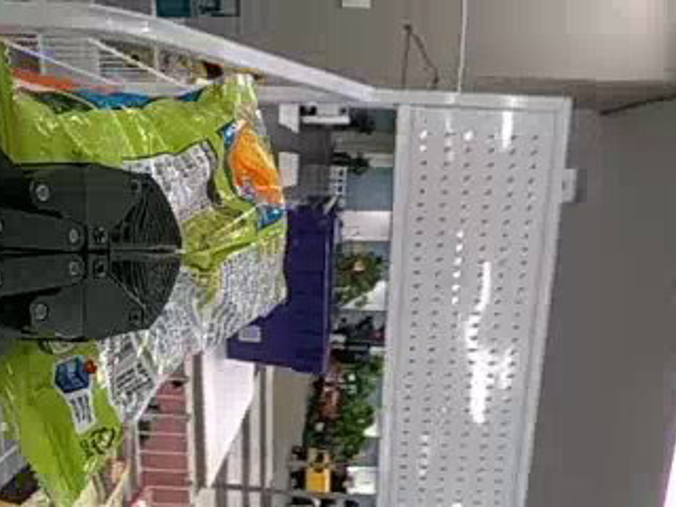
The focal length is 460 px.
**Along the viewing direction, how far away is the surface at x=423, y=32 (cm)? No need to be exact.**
208cm

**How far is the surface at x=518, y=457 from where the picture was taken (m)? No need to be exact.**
0.62m

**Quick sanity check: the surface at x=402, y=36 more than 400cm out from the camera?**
no

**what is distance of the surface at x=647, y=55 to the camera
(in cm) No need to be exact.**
202cm

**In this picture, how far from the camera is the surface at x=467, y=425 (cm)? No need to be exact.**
60cm

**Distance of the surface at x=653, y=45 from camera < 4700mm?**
yes

